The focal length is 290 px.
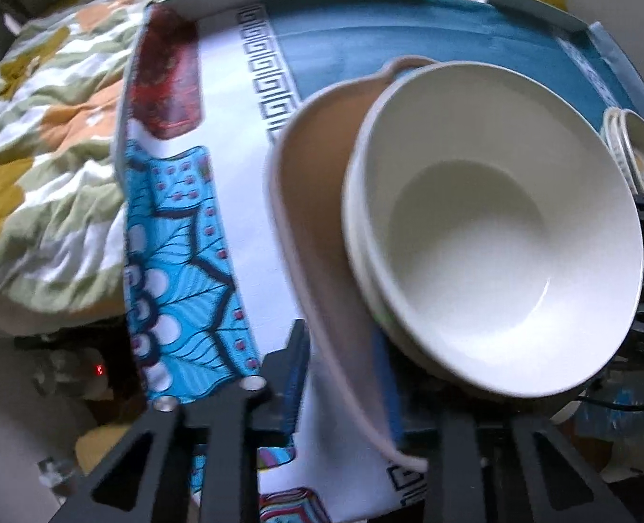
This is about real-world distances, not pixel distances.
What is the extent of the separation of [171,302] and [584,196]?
201 mm

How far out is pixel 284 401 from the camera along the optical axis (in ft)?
0.240

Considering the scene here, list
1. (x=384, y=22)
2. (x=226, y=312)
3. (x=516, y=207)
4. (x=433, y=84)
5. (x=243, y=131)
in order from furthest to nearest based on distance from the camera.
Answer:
(x=384, y=22) > (x=243, y=131) > (x=226, y=312) > (x=516, y=207) > (x=433, y=84)

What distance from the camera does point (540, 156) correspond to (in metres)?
0.096

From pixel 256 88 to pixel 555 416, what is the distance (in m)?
0.294

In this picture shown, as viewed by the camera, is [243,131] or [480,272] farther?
[243,131]

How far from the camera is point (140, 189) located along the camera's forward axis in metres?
0.130

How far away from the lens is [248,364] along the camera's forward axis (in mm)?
131

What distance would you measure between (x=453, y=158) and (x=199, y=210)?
0.428 feet

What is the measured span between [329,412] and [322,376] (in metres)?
0.019

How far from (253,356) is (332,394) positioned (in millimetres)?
42

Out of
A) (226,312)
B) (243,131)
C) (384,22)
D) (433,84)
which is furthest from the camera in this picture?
(384,22)

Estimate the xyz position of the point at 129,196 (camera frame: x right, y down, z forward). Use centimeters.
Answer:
(-9.7, -3.1, 12.0)

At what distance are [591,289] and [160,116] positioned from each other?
0.823ft

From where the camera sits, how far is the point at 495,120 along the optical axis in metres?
0.099

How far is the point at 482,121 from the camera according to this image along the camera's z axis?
101 mm

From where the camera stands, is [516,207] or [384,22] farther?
[384,22]

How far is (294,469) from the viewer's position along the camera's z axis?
0.118 meters

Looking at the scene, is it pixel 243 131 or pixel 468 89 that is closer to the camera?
pixel 468 89

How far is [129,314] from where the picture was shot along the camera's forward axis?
115mm

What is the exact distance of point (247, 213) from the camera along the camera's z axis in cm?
14.8

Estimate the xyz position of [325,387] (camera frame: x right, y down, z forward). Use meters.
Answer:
(0.001, 0.059, 0.129)

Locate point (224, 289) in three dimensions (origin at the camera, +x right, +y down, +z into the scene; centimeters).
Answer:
(-4.9, 1.4, 13.9)
